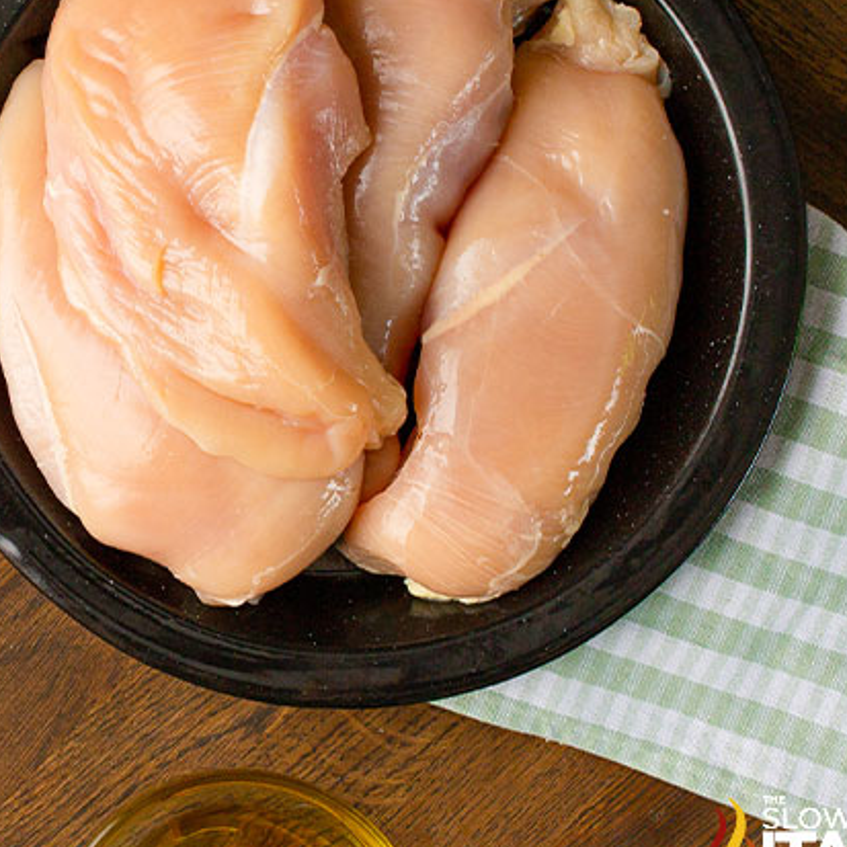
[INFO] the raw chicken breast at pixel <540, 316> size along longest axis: 15.9 cm
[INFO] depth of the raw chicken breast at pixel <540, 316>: 44.1 cm
